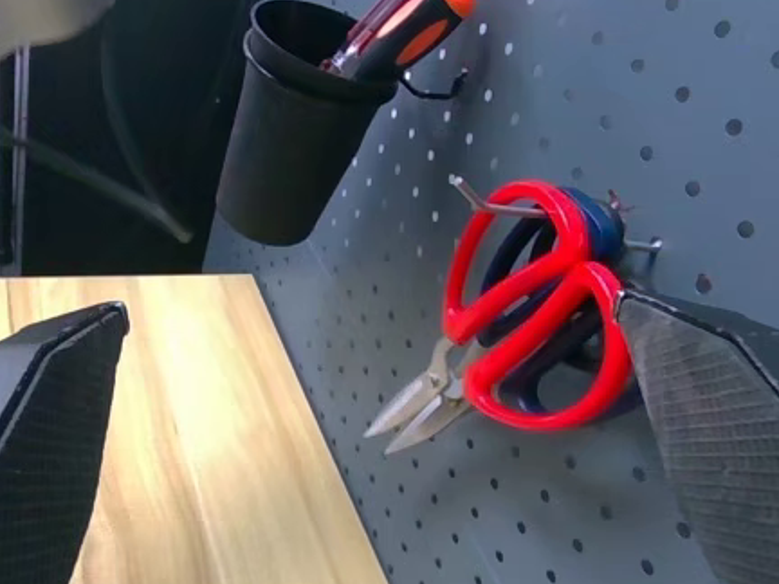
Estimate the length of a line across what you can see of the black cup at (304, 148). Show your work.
True size ≈ 13.1 cm
Endpoints: (288, 243), (329, 9)
Size in pixels = √((329 − 288)² + (243 − 9)²) = 238 px
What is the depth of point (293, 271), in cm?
55.5
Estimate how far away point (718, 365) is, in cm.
8.2
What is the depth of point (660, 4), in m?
0.25
